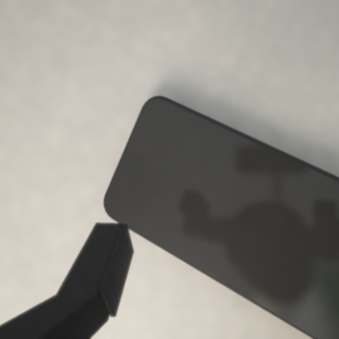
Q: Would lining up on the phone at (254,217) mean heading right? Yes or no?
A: yes
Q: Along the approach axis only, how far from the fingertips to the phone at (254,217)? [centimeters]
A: About 3.0 centimeters along the axis.
